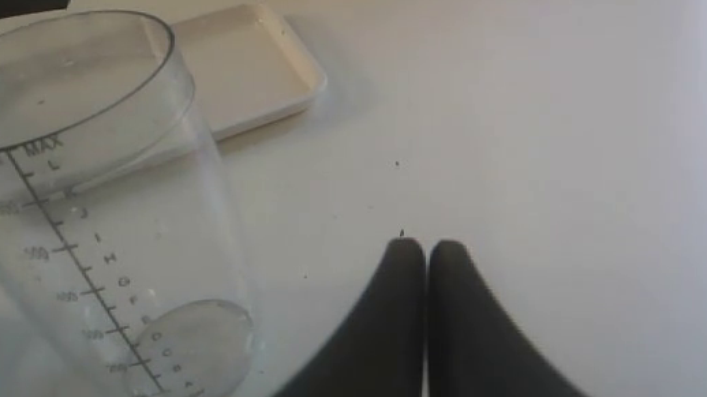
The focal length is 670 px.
[request] Looking down the gripper's axis, how far ahead of the tips is the measuring cup near x=111, y=233? A rough figure will do.
[reply] 9 centimetres
[request] how far the white tray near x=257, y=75 from gripper fingers
A rough figure will do.
[reply] 42 centimetres
[request] Is the robot's tool lined up with the measuring cup near x=111, y=233, allowing 4.2 centimetres of error?
[reply] No
